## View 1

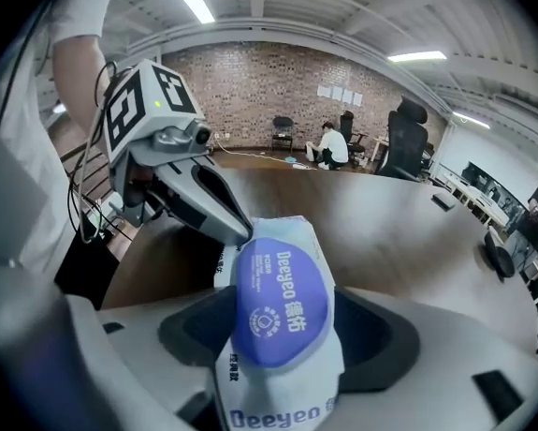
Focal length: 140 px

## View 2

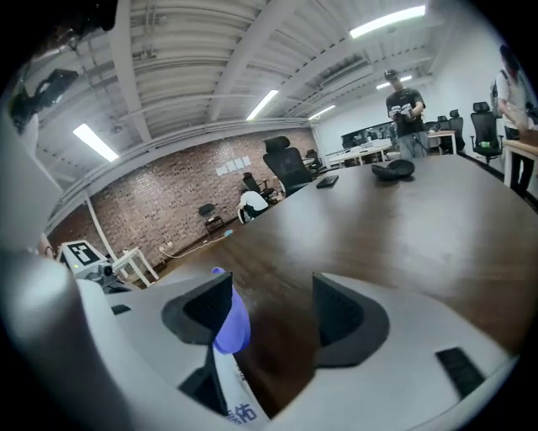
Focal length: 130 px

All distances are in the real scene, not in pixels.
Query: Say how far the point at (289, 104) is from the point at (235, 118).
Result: 6 ft
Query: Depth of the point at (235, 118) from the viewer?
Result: 11 ft
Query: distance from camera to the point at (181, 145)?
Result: 9 ft
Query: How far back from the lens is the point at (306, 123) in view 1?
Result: 10 ft
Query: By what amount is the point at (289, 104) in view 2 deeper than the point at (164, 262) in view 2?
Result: 3 ft
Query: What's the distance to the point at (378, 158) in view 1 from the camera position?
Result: 11 ft
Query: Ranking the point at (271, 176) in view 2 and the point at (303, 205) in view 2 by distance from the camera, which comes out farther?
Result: the point at (271, 176) in view 2
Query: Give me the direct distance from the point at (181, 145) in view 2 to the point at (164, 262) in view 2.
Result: 10 ft
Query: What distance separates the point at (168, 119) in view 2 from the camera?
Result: 7 ft
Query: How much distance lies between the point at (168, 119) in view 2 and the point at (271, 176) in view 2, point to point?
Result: 11 ft
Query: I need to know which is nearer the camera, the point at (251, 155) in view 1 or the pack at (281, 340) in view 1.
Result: the pack at (281, 340) in view 1
